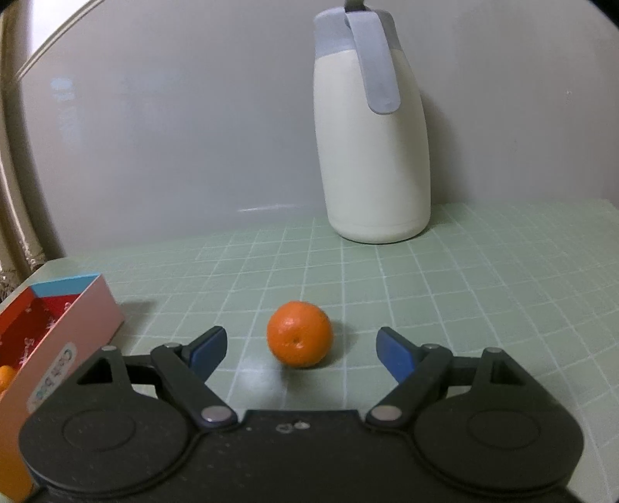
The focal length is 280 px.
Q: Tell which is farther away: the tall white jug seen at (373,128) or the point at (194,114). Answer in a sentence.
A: Comparing how far the tall white jug seen at (373,128) and the point at (194,114) are from the camera, the farther is the point at (194,114).
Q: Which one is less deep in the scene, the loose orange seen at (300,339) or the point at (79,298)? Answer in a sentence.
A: In this photo, of the loose orange seen at (300,339) and the point at (79,298), the one closer to the camera is the loose orange seen at (300,339).
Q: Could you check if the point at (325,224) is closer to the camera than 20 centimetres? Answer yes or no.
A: no
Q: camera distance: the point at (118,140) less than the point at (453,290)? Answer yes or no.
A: no
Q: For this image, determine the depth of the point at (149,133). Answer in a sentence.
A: Along the camera's viewing axis, the point at (149,133) is 40.8 centimetres out.
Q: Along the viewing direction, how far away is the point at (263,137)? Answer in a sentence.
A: The camera sees the point at (263,137) at a depth of 39.2 centimetres.
